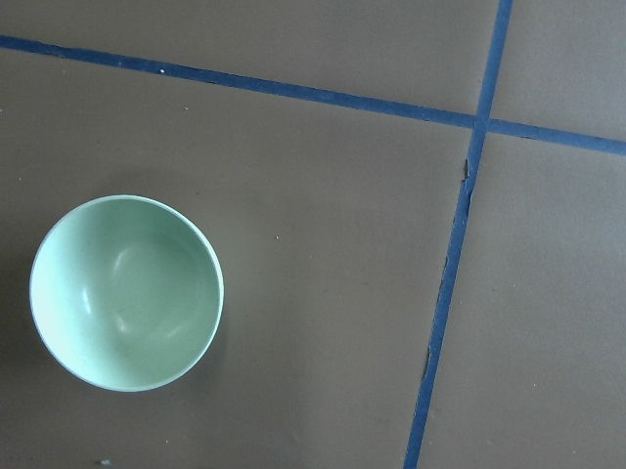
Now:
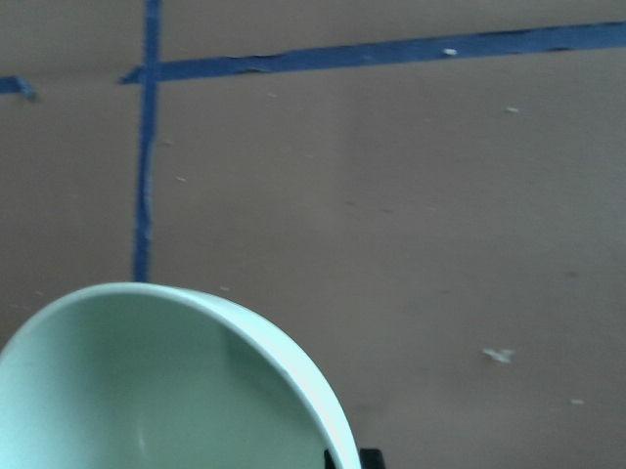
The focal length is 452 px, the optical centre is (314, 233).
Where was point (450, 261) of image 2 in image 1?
[146, 181]
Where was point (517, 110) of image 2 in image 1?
[189, 110]
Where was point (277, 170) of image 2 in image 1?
[61, 117]
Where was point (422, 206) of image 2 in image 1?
[137, 151]
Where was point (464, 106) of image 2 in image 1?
[165, 101]
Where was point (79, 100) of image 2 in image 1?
out of view
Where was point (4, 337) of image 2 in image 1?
out of view
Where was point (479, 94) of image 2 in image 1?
[173, 97]
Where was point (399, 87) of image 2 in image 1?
[134, 84]
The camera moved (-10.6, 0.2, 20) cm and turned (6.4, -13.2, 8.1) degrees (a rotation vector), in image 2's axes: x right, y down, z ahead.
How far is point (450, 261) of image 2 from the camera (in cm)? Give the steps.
Match in image 1: (146, 181)
Lens distortion: small
Without the rotation = (146, 181) rotated by (-6.4, 13.2, -8.1) degrees = (255, 249)
Disparity in x = 255 − 450 = -195 px
Pixels from centre = 255 − 314 = -59 px
Depth = (focal length × move right − pixels from centre × move ahead) ÷ disparity = (452 × (-10.6) − (-59) × 20) ÷ (-195) = (-4791.2 − (-1180)) ÷ (-195) = -3611.2 ÷ (-195) = 18.5 cm
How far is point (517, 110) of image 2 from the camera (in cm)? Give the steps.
Match in image 1: (189, 110)
Lens distortion: small
Without the rotation = (189, 110) rotated by (-6.4, 13.2, -8.1) degrees = (286, 177)
Disparity in x = 286 − 517 = -231 px
Pixels from centre = 286 − 314 = -28 px
Depth = (focal length × move right − pixels from centre × move ahead) ÷ disparity = (452 × (-10.6) − (-28) × 20) ÷ (-231) = (-4791.2 − (-560)) ÷ (-231) = -4231.2 ÷ (-231) = 18.3 cm
